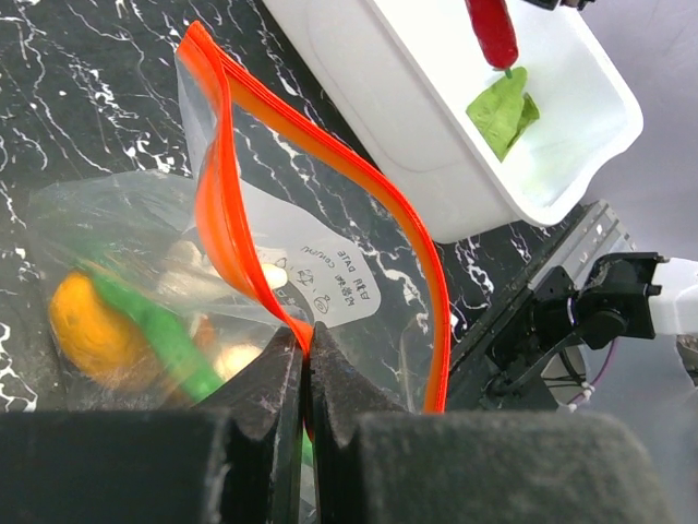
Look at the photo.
> Give a pixel on an orange fruit, and its distance along the optical axis in mm.
(87,328), 306 millimetres
